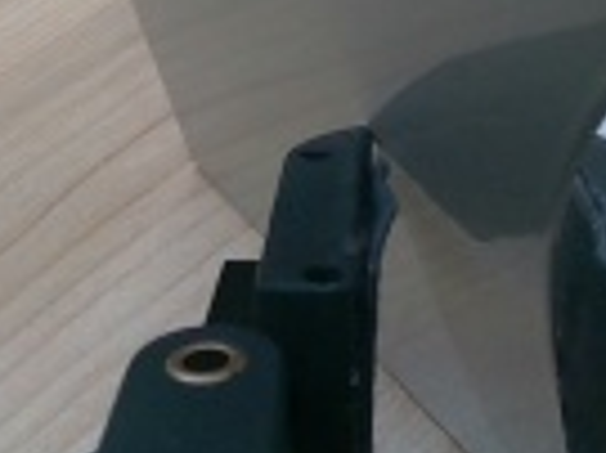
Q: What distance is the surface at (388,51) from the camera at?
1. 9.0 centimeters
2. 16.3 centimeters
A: 1. 9.0 centimeters
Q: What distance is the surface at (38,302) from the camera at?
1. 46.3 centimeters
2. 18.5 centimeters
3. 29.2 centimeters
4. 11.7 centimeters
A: 2. 18.5 centimeters
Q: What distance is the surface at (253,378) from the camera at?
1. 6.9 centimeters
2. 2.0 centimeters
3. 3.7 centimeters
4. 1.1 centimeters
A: 1. 6.9 centimeters
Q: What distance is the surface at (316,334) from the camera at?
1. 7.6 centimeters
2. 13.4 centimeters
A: 1. 7.6 centimeters
